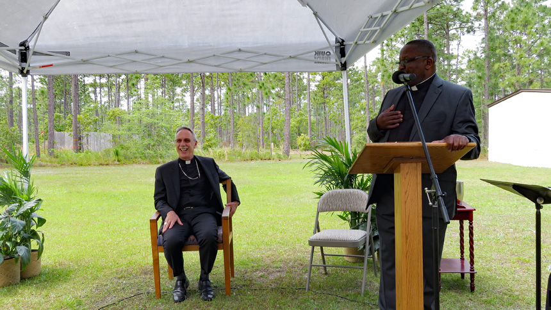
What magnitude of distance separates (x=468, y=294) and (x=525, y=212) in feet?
17.8

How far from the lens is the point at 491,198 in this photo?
394 inches

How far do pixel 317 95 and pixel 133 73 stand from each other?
34.1 m

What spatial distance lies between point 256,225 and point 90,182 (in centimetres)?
832

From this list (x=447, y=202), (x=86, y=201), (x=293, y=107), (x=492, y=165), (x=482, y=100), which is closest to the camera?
(x=447, y=202)

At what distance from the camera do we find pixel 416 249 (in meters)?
2.15

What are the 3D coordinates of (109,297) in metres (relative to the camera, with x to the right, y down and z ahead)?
(-1.57, 1.36, 3.97)

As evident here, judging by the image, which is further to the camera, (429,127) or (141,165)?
(141,165)

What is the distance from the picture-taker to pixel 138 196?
36.6 ft

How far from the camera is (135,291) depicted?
4137 mm

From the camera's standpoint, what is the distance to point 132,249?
5867 mm

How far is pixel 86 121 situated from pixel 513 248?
3016 cm

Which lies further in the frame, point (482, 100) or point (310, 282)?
point (482, 100)

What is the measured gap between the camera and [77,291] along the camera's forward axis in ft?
13.6

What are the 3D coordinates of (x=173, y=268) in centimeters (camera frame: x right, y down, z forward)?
(-95, 106, 389)

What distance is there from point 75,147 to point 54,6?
837 inches

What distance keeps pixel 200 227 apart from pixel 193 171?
689mm

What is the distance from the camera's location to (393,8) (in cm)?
385

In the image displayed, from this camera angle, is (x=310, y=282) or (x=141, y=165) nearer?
(x=310, y=282)

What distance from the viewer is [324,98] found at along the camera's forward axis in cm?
3859

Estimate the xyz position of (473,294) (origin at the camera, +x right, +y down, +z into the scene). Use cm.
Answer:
(184, 130, 388)

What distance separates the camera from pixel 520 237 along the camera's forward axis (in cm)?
623

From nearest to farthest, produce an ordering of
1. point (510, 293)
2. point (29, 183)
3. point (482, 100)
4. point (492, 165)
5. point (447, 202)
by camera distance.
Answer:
point (447, 202), point (510, 293), point (29, 183), point (492, 165), point (482, 100)
